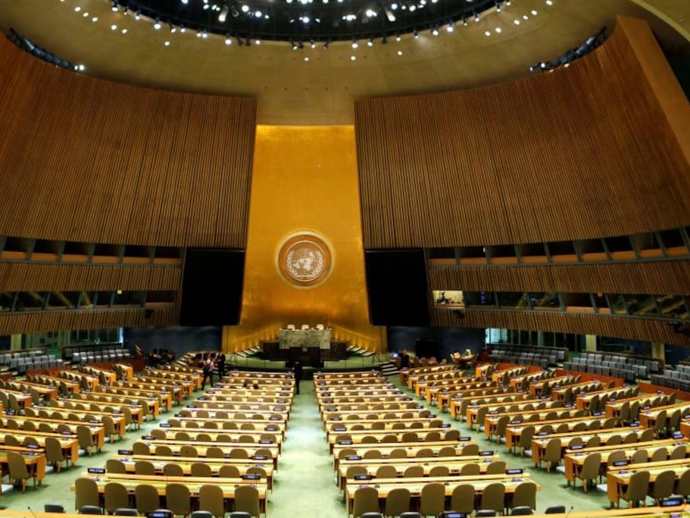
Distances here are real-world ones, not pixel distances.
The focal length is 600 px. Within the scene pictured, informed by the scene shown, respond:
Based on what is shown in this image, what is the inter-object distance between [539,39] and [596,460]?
1440 cm

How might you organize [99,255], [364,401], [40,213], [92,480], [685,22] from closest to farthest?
[92,480] < [685,22] < [364,401] < [40,213] < [99,255]

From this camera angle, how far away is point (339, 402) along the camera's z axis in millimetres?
15086

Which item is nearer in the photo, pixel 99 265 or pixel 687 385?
pixel 687 385

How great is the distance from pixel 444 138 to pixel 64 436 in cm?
1678

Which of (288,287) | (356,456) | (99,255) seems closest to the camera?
(356,456)

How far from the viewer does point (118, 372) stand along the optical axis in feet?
65.8

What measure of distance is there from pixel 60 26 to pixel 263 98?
824 cm

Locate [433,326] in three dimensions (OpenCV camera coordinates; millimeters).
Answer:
(3674, 2814, 25095)

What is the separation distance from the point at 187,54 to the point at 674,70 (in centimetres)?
1511

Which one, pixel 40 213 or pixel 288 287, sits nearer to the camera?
pixel 40 213

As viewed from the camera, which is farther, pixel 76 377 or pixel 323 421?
pixel 76 377

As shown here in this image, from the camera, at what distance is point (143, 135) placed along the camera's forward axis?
70.1 feet

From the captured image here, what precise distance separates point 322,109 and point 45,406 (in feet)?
52.3

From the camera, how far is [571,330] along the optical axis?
21.4m

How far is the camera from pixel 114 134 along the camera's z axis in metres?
20.6

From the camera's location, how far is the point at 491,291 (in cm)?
2336

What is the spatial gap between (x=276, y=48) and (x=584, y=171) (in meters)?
11.2

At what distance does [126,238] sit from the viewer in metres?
22.1

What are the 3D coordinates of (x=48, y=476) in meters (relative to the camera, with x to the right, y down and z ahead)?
(-5.05, 3.71, 9.89)

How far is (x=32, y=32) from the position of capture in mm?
17367

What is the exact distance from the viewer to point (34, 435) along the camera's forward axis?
33.7 ft

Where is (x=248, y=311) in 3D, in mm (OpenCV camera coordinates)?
(-4575, 2481, 28034)
